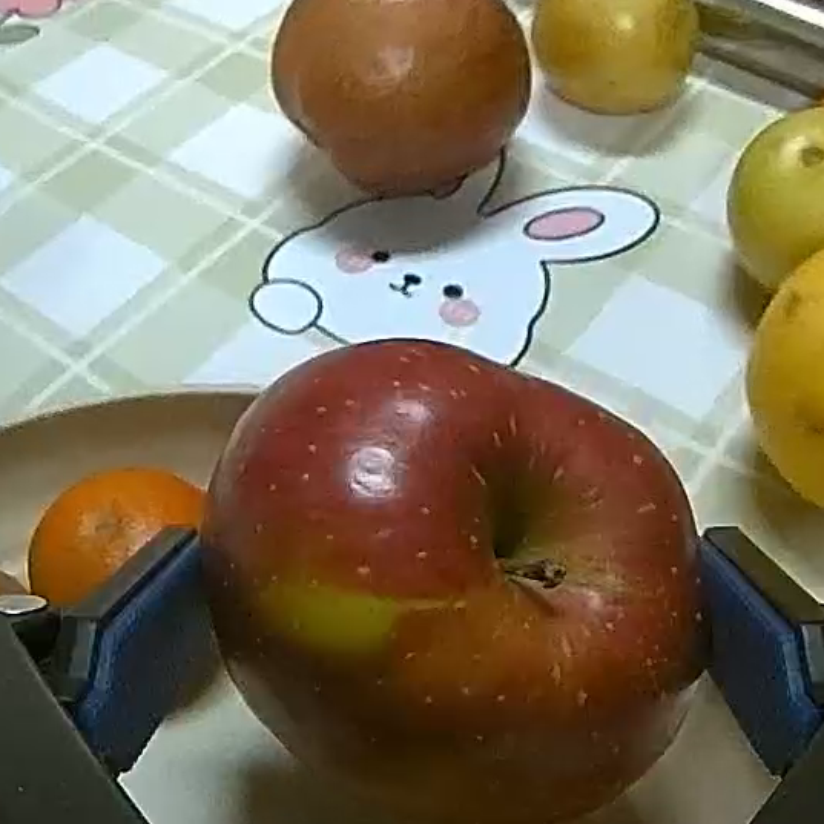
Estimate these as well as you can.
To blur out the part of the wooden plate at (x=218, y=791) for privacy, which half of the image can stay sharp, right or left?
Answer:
right
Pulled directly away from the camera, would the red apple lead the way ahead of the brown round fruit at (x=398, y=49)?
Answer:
no
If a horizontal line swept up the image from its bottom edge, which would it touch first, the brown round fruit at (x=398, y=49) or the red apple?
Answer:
the red apple
